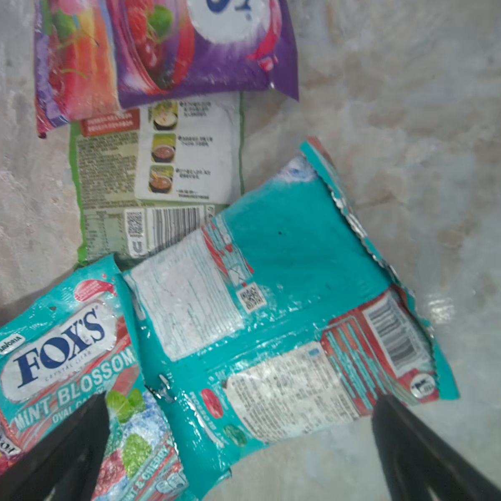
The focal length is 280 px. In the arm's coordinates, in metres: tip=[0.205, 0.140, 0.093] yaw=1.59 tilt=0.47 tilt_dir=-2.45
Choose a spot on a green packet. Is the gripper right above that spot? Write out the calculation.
Green packet: pixel (153, 157)
Where the gripper would land: (269, 345)
Error right in the picture ≈ -0.077 m
Error up in the picture ≈ 0.094 m
Picture right, in the arm's axes = (cos(yaw), sin(yaw)) = (cos(1.59), sin(1.59)) = (-0.019, 1.000)
Picture up, in the arm's axes = (-sin(yaw), cos(yaw)) = (-1.000, -0.019)
Move = error right · picture right + error up · picture up = -0.077 · (-0.019, 1.000) + 0.094 · (-1.000, -0.019) = (-0.093, -0.079) m
New position = tip + move = (0.205, 0.140) + (-0.093, -0.079) = (0.112, 0.061) m
Length of the move = √((-0.093)² + (-0.079)²) = 0.122 m
Lined up (within 0.02 m)? 0.122 ≥ 0.02, so no
